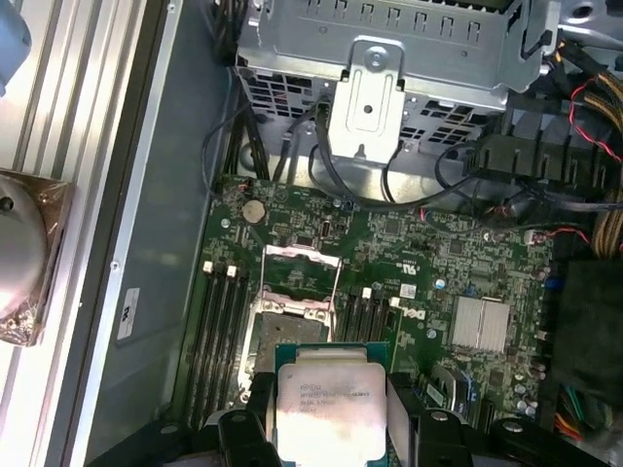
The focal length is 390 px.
| front-most of the spot at pixel <483, 34>, the spot at pixel <534, 234> | the spot at pixel <483, 34> |
| front-most of the spot at pixel <232, 422>, the spot at pixel <216, 245> | the spot at pixel <232, 422> |
| front-most of the spot at pixel <385, 353>, the spot at pixel <300, 264> | the spot at pixel <385, 353> |
| lens-to-spot at pixel <283, 274> distance | 13.4 inches |
| distance the spot at pixel <232, 422> to the spot at pixel <483, 34> | 11.4 inches |
